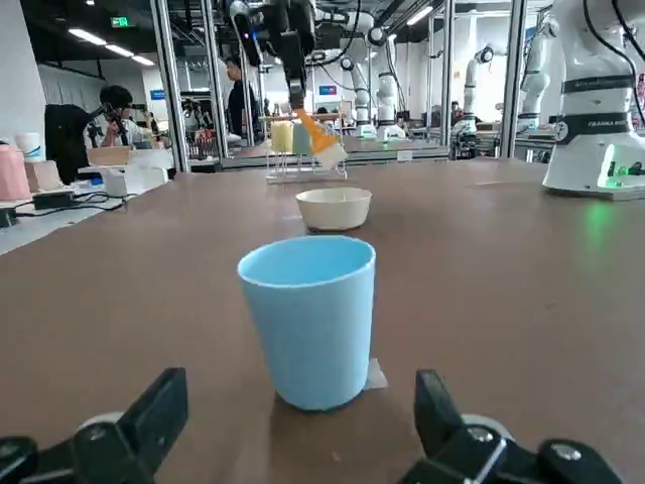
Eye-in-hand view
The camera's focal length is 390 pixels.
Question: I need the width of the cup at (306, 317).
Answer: 6.6 centimetres

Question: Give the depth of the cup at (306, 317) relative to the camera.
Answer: 19.7 centimetres

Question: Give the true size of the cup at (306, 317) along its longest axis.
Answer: 10.3 centimetres

